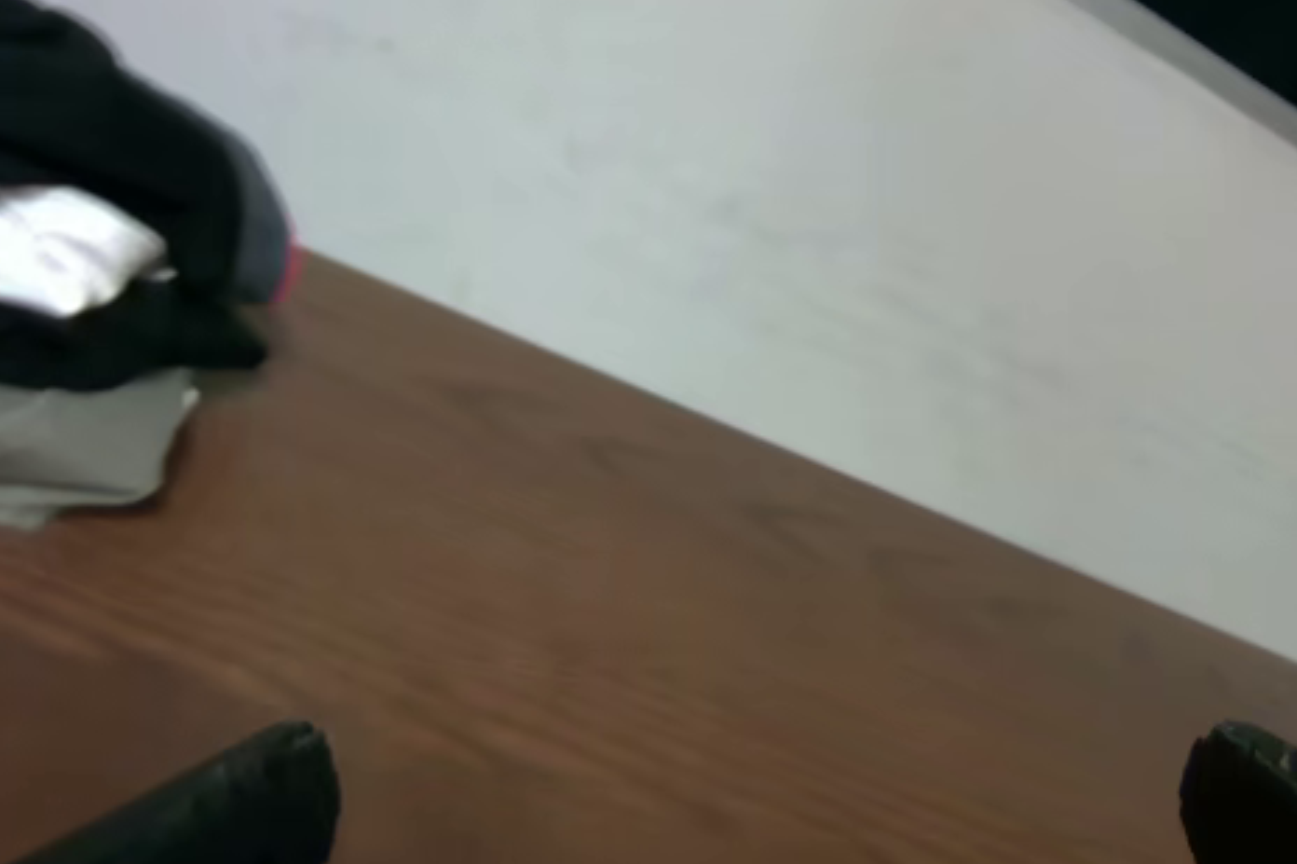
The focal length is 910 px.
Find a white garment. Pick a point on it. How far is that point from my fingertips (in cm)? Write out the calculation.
Where the fingertips would meet: pixel (758, 771), depth ≈ 9.5 cm
White garment: pixel (37, 250), depth ≈ 30.9 cm
Ahead = object depth − fingertip depth = 30.9 − 9.5 = 21.4 cm
Right of the fingertips ≈ -25.0 cm
Down from the fingertips ≈ -10.2 cm
Total distance = √(ahead² + right² + down²) = √(21.4² + (-25.0)² + (-10.2)²) = 34.5 cm
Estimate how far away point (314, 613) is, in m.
0.366
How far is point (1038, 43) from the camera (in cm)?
56.3
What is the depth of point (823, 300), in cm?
63.8
